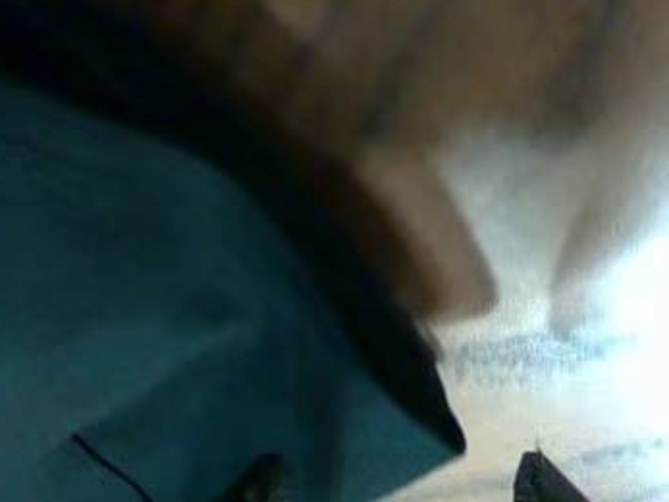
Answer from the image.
Operator: What distance is the surface at (x=184, y=298) from the camera at, in inches?
Robot: From the viewpoint of this photo, the surface at (x=184, y=298) is 5.1 in away.
Operator: What distance is the surface at (x=72, y=2) from the camera at, in inches?
Robot: From the viewpoint of this photo, the surface at (x=72, y=2) is 4.3 in away.
Operator: What distance is the surface at (x=598, y=234) from the camera at, in inches?
Robot: From the viewpoint of this photo, the surface at (x=598, y=234) is 3.7 in away.
